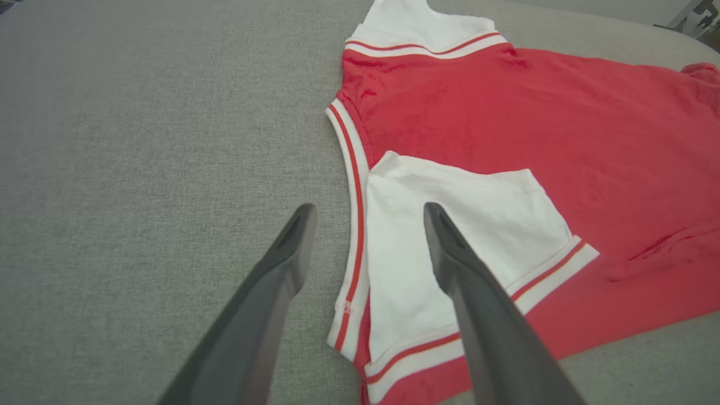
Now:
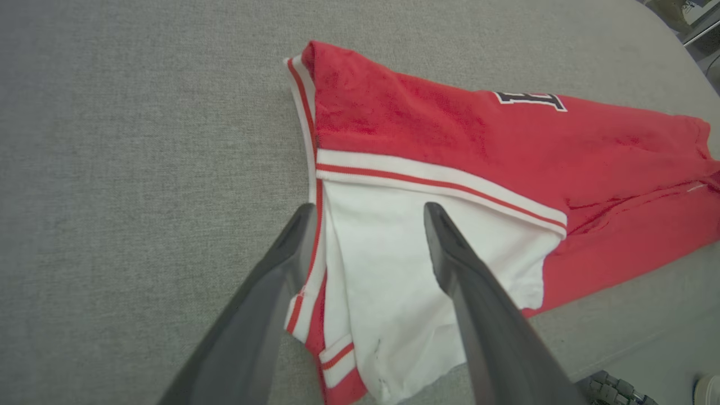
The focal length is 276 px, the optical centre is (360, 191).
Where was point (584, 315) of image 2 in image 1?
[655, 356]
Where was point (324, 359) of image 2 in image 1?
[369, 373]
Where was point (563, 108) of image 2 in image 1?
moved
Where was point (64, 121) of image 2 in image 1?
[158, 151]
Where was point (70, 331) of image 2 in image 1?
[140, 326]
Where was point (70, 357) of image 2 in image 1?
[137, 350]
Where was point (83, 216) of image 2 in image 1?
[164, 227]
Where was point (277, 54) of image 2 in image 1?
[328, 98]
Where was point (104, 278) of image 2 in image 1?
[175, 280]
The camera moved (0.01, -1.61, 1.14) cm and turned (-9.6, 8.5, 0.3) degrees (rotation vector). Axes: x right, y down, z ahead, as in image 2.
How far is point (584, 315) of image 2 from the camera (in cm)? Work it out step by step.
Match in image 1: (655, 356)
Lens distortion: too large to triangulate
Estimated depth ≈ 19.5 cm
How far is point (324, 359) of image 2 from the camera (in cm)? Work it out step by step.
Match in image 1: (369, 373)
Lens distortion: small
Corrected for the turn = (369, 373) rotated by (9.6, -8.5, -0.3) degrees = (330, 314)
Parallax in y = 314 − 359 = -45 px
Pixels from centre = 314 − 191 = 123 px
Depth = (focal length × move down − pixels from centre × move ahead) ÷ parallax = (276 × (-1.61) − 123 × 1.14) ÷ (-45) = (-444.36 − 140.22) ÷ (-45) = -584.58 ÷ (-45) = 13.0 cm
